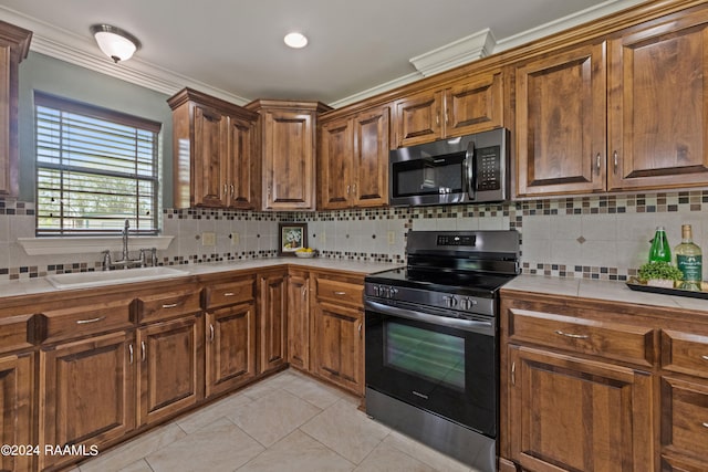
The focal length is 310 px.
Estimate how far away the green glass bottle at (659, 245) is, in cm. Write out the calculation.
Opposite edges: (661, 227), (659, 263)
Real span ≈ 19.0 cm
Apparent span = √((661 − 659)² + (263 − 227)²) = 36 px
Distance from the camera = focal length × real span ÷ apparent span = 310 × 19.0 ÷ 36 = 163.6 cm
